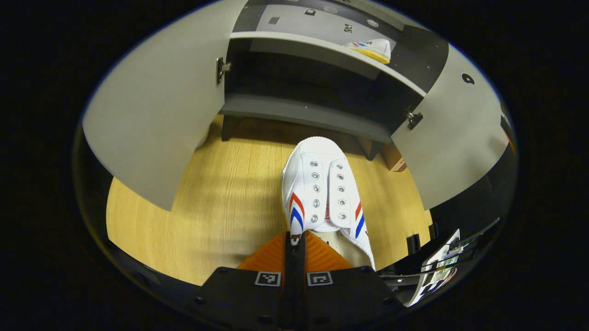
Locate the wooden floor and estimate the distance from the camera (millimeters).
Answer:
(221,202), 176 millimeters

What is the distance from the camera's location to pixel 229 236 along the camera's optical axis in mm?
154

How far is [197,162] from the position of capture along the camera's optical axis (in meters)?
0.198

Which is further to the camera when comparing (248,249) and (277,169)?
(277,169)

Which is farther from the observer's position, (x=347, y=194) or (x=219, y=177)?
(x=219, y=177)

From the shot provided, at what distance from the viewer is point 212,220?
6.25 inches

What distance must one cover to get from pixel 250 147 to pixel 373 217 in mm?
249

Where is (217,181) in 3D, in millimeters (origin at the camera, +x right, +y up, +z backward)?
(-110, -23, -191)

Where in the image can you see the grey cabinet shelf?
(317, 48)

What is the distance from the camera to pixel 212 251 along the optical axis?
0.136 meters

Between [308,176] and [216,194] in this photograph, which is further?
[216,194]

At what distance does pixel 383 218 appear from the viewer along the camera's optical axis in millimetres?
213

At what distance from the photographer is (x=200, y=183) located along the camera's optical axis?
182 millimetres

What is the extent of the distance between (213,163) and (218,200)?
68mm

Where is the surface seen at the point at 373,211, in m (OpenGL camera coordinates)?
(0.138, -0.086, -0.217)

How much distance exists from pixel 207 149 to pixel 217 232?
0.151 meters

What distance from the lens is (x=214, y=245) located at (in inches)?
5.56

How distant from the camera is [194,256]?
123 millimetres

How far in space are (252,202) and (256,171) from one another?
2.16 inches
